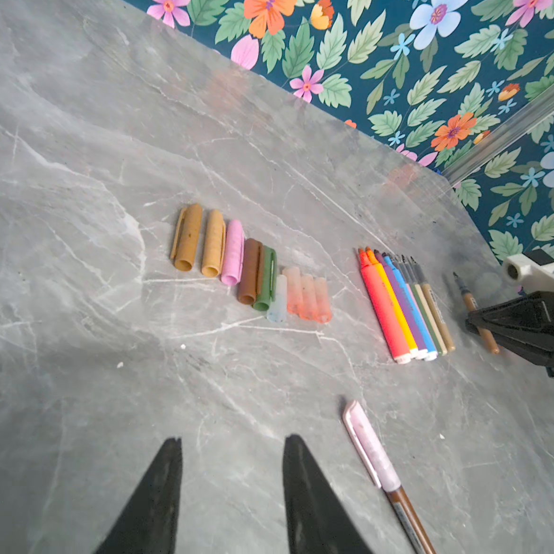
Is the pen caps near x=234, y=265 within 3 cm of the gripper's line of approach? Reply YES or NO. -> YES
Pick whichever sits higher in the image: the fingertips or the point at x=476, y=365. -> The point at x=476, y=365 is higher in the image.
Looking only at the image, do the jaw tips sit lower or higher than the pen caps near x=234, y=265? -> In the image, the jaw tips appear lower than the pen caps near x=234, y=265.
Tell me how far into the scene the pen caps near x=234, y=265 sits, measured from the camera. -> Depth: 24.3 cm.
